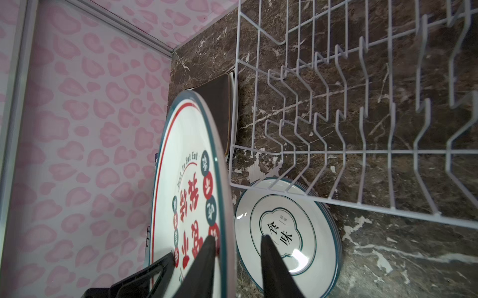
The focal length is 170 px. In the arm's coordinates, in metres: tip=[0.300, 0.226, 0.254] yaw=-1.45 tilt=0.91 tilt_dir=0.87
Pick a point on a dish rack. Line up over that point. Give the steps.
Dish rack: pixel (419, 153)
Where the gripper would land: (235, 244)
Error right in the picture ≈ 0.104 m
Error up in the picture ≈ 0.062 m
Picture right, in the arm's axes = (cos(yaw), sin(yaw)) = (cos(-1.45), sin(-1.45)) = (0.121, -0.993)
Picture up, in the arm's axes = (-sin(yaw), cos(yaw)) = (0.993, 0.121)
Move = error right × picture right + error up × picture up = 0.104 × (0.121, -0.993) + 0.062 × (0.993, 0.121) = (0.074, -0.096) m
Target = tip + move = (0.300, 0.226) + (0.074, -0.096) = (0.374, 0.130) m
Length of the move = √(0.074² + (-0.096)²) = 0.121 m
Lined up already (within 0.02 m)? 0.121 ≥ 0.02, so no
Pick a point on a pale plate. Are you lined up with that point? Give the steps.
Pale plate: pixel (297, 222)
Where the gripper would land: (235, 244)
Error right in the picture ≈ -0.056 m (measured in the arm's xy plane; from this camera angle, the point appears right of the landing spot)
Error up in the picture ≈ -0.041 m (measured in the arm's xy plane; from this camera angle, the point appears above the landing spot)
Picture right, in the arm's axes = (cos(yaw), sin(yaw)) = (cos(-1.45), sin(-1.45)) = (0.121, -0.993)
Picture up, in the arm's axes = (-sin(yaw), cos(yaw)) = (0.993, 0.121)
Move = error right × picture right + error up × picture up = -0.056 × (0.121, -0.993) + (-0.041) × (0.993, 0.121) = (-0.047, 0.051) m
Target = tip + move = (0.300, 0.226) + (-0.047, 0.051) = (0.253, 0.277) m
Length of the move = √((-0.047)² + 0.051²) = 0.069 m
Lined up (within 0.02 m)? 0.069 ≥ 0.02, so no
